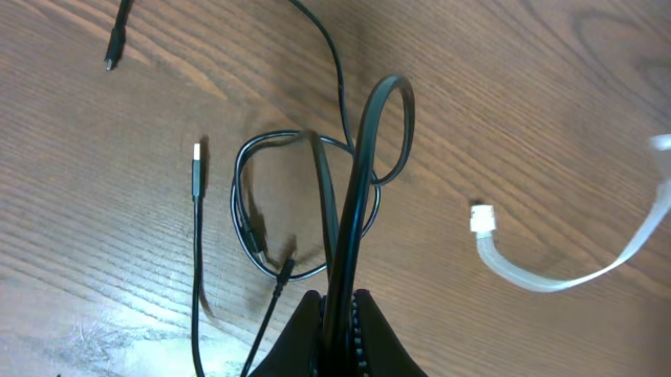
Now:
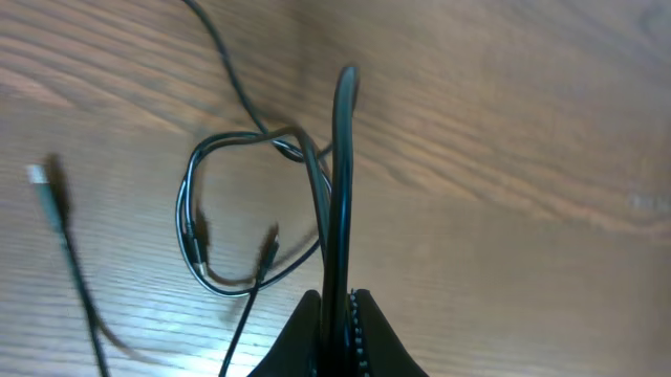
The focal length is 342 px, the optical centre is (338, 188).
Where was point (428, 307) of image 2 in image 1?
[477, 332]
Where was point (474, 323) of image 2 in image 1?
[515, 356]
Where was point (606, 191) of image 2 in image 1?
[655, 260]
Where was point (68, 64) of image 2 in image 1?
[231, 66]
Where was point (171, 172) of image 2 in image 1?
[291, 169]
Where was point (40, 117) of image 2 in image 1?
[201, 105]
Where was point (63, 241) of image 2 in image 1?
[196, 210]
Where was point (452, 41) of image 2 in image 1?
[539, 100]
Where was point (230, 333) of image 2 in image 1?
hidden
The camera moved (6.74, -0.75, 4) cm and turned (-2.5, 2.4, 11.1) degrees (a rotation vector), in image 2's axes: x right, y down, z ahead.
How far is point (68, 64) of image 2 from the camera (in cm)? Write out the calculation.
Same point in image 1: (231, 66)
Lens distortion: small
Corrected for the turn = (231, 66) rotated by (2.5, -2.4, -11.1) degrees = (190, 72)
Disparity in x = 190 - 68 = 122 px
Pixels from centre = 190 - 338 = -148 px
Depth = (focal length * move right - pixels from centre * move ahead) / disparity = (342 * 6.74 - (-148) * 4) / 122 = (2305.08 - (-592)) / 122 = 2897.08 / 122 = 23.7 cm
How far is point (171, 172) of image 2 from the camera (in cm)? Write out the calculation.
Same point in image 1: (291, 169)
Lens distortion: small
Corrected for the turn = (291, 169) rotated by (2.5, -2.4, -11.1) degrees = (272, 165)
Disparity in x = 272 - 171 = 101 px
Pixels from centre = 272 - 338 = -66 px
Depth = (focal length * move right - pixels from centre * move ahead) / disparity = (342 * 6.74 - (-66) * 4) / 101 = (2305.08 - (-264)) / 101 = 2569.08 / 101 = 25.4 cm
